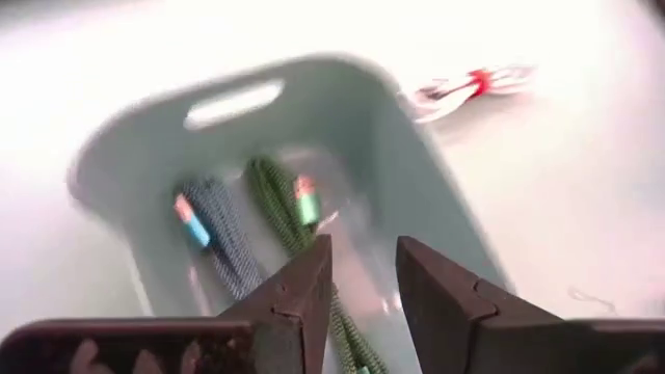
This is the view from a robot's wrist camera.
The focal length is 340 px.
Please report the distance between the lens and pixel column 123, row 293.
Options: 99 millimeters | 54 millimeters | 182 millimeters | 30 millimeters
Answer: 182 millimeters
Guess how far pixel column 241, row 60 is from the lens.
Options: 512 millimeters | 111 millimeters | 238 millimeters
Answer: 238 millimeters
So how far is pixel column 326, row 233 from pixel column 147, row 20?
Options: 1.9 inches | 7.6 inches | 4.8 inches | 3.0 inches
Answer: 7.6 inches
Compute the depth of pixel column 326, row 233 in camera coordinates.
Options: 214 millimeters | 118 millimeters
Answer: 214 millimeters
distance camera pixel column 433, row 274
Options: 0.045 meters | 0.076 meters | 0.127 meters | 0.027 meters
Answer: 0.076 meters
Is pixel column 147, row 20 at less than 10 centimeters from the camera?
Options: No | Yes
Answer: No
